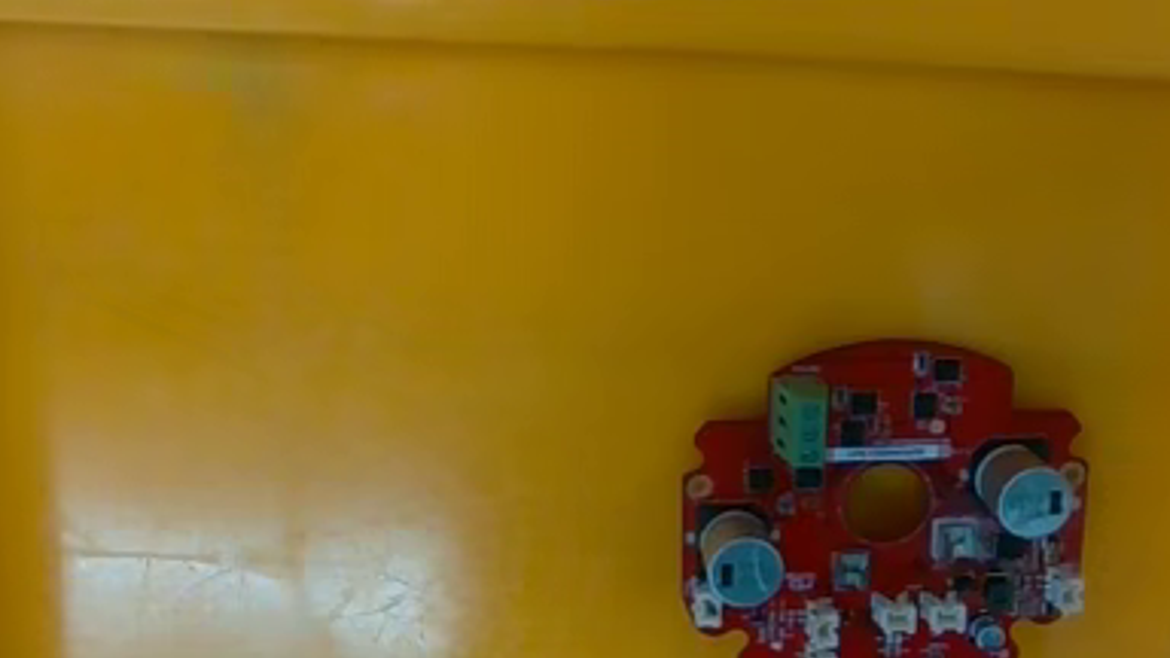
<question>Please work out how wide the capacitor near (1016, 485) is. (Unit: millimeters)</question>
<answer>roughly 15 millimeters</answer>
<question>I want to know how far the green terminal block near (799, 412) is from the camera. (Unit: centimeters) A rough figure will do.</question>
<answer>roughly 25 centimeters</answer>
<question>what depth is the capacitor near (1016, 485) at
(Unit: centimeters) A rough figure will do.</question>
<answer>roughly 25 centimeters</answer>
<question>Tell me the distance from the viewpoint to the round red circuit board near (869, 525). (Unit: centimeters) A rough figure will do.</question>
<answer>roughly 27 centimeters</answer>
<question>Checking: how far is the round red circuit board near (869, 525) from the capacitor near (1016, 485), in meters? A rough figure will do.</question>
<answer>roughly 0.04 meters</answer>
